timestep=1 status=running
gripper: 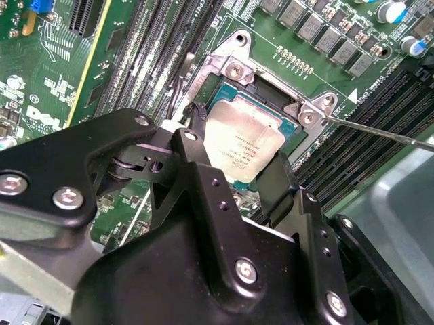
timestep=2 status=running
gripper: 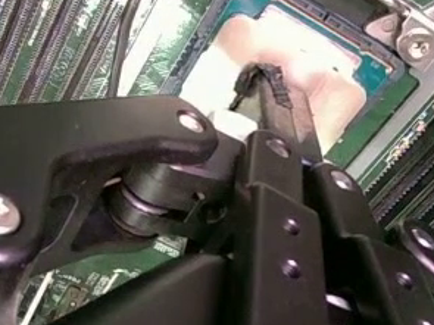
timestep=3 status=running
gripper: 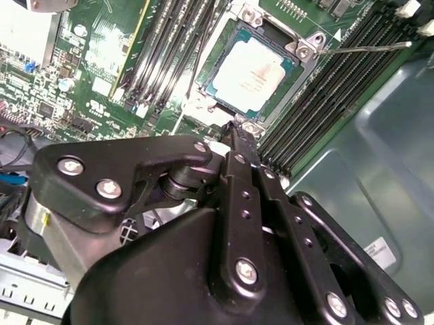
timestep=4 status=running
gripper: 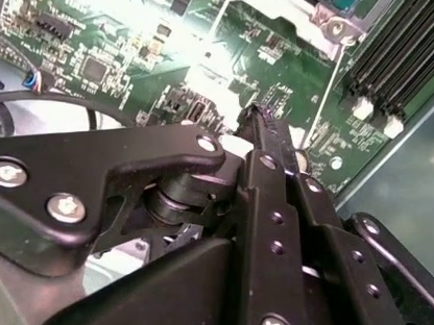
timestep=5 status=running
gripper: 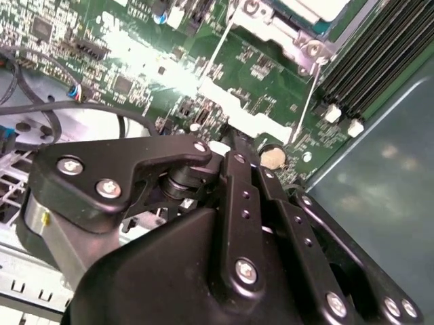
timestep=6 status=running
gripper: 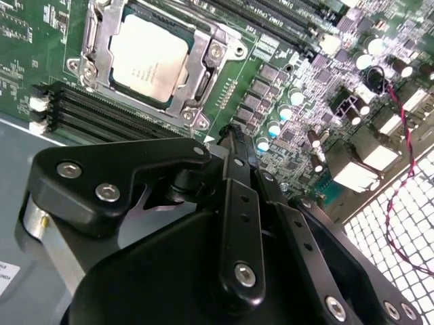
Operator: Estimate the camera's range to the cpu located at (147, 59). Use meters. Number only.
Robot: 0.164
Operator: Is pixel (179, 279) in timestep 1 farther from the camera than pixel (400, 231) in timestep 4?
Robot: No.
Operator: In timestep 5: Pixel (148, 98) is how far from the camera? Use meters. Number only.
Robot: 0.195
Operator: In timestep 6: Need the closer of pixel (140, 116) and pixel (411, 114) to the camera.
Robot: pixel (411, 114)
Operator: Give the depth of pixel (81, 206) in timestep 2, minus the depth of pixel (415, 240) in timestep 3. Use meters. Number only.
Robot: -0.027
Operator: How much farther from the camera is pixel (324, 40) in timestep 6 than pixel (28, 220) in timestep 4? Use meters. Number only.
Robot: 0.073
